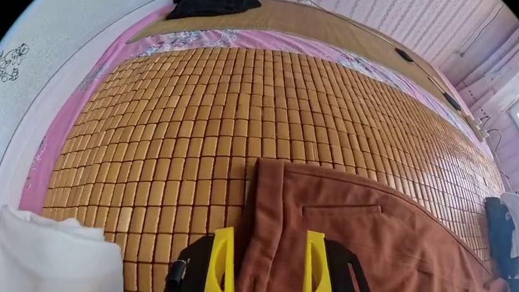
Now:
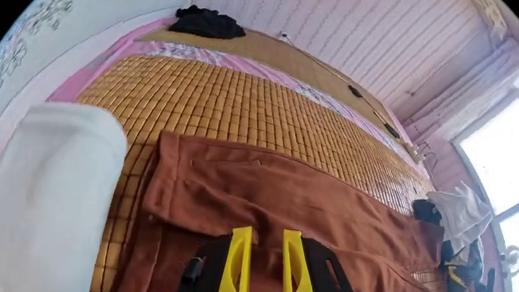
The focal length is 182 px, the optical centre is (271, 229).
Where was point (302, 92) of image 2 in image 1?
[350, 65]
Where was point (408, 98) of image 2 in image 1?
[457, 59]
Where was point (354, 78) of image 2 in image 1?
[396, 39]
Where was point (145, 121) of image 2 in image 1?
[143, 163]
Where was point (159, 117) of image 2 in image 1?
[161, 152]
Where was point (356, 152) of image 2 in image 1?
[427, 144]
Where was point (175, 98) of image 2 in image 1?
[180, 113]
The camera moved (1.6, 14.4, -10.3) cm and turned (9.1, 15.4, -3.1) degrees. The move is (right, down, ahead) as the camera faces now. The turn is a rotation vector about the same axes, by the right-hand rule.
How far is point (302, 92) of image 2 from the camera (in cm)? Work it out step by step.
Match in image 1: (350, 65)
Lens distortion: too large to triangulate
Depth by eye ≈ 65.5 cm
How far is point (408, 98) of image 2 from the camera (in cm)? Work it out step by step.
Match in image 1: (457, 59)
Lens distortion: too large to triangulate
Depth by eye ≈ 145.9 cm
